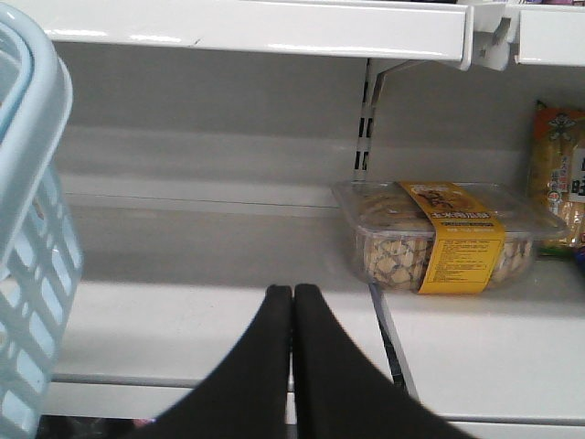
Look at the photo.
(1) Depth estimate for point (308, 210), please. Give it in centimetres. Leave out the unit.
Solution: 68.3
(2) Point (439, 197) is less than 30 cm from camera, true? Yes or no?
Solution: No.
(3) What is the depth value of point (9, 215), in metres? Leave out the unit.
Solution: 0.138
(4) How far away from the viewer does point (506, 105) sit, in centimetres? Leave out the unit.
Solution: 62.2
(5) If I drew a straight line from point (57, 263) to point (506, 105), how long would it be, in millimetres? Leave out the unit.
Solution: 586
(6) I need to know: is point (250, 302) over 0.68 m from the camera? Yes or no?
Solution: No.
